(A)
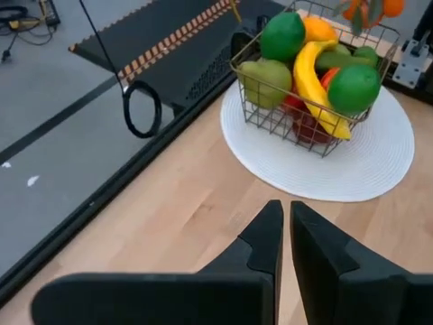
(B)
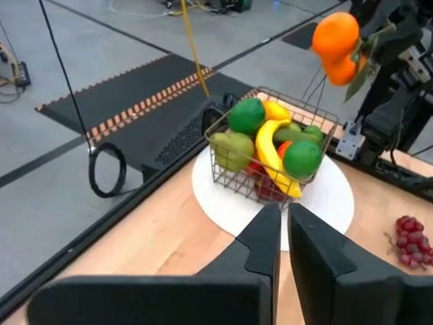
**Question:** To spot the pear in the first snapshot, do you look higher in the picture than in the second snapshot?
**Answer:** yes

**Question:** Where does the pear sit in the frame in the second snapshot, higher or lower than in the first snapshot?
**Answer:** lower

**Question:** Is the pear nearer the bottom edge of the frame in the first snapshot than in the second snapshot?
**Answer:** no

